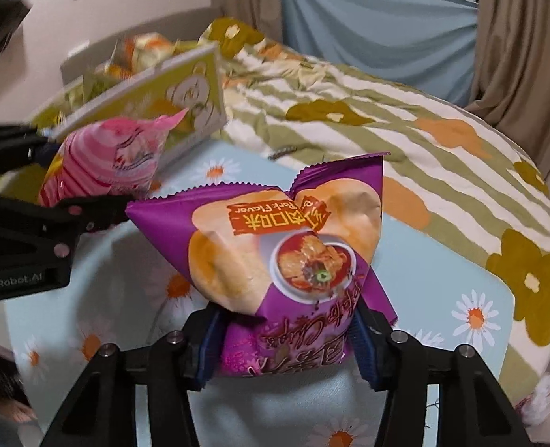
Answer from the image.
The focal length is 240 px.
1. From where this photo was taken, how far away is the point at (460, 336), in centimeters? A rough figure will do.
13 cm
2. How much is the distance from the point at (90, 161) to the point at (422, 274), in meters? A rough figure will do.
0.23 m
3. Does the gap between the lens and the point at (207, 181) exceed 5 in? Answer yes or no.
yes
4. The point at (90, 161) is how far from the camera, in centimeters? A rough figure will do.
9 cm
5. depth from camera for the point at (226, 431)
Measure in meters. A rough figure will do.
0.11 m
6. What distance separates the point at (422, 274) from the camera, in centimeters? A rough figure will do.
17 cm
